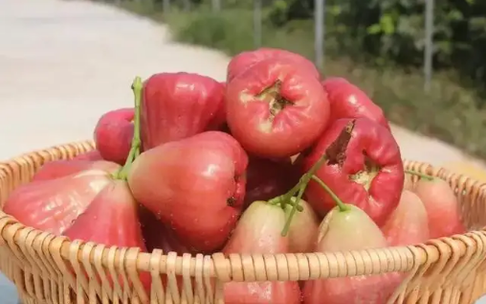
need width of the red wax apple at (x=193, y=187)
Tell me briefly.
The real width of the red wax apple at (x=193, y=187) is roughly 0.055 metres.
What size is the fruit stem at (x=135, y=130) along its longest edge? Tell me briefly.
The overall length of the fruit stem at (x=135, y=130) works out to 0.054 metres.
